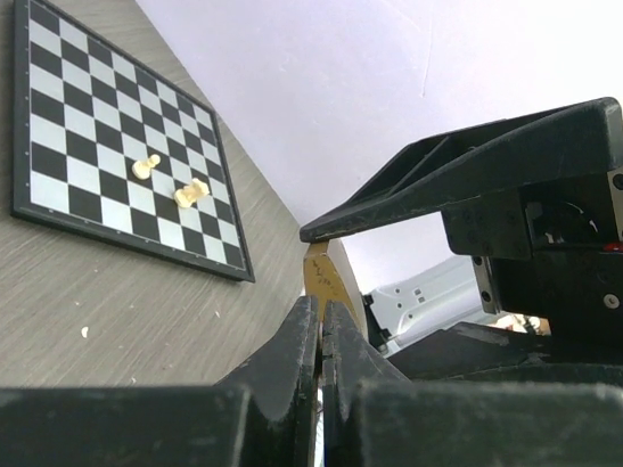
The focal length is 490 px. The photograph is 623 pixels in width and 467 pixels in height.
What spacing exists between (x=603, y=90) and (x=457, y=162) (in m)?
0.737

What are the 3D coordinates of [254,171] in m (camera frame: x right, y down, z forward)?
(-0.101, -0.110, 0.885)

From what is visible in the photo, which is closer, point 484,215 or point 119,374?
point 484,215

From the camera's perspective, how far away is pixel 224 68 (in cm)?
86.3

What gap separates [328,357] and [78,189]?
46.2cm

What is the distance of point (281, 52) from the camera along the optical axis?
2.738 feet

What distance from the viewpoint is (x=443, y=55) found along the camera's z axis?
78.8 cm

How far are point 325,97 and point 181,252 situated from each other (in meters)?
0.417

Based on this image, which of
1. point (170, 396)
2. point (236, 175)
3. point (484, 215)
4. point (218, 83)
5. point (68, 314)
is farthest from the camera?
point (218, 83)

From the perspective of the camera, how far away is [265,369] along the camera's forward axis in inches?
3.46

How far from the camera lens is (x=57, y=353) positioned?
1.345 feet

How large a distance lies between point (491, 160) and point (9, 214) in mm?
420

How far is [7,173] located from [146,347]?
0.206m

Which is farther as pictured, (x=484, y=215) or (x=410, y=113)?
(x=410, y=113)

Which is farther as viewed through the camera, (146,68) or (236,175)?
(236,175)

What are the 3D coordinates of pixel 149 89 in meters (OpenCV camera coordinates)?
(-0.222, -0.198, 0.687)

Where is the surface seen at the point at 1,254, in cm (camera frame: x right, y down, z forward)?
(-25.7, 1.8, 41.3)

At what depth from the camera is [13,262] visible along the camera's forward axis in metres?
0.418

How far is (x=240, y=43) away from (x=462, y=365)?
763 millimetres

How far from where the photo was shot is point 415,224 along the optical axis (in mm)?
924

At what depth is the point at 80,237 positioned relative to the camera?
489 millimetres

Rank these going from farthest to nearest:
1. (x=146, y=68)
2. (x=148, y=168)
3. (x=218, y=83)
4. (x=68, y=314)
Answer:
(x=218, y=83), (x=146, y=68), (x=148, y=168), (x=68, y=314)

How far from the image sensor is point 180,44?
2.823 ft
